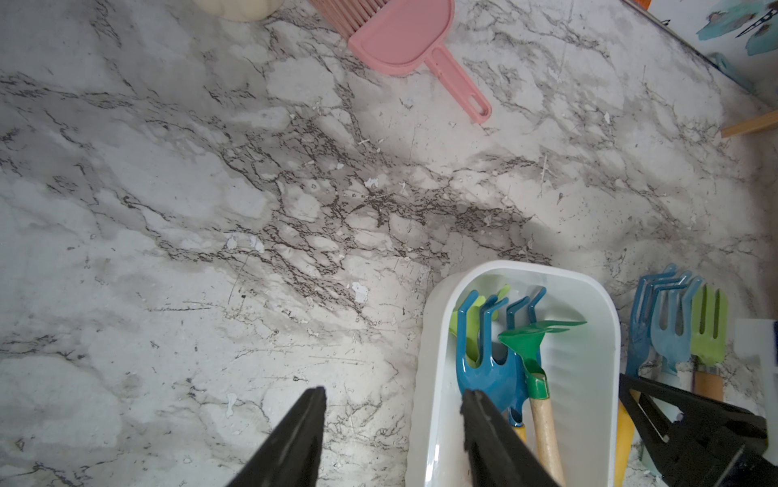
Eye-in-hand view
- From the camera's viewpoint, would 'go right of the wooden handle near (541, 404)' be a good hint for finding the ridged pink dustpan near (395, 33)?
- no
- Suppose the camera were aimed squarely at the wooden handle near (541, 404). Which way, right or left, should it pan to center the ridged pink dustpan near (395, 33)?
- left
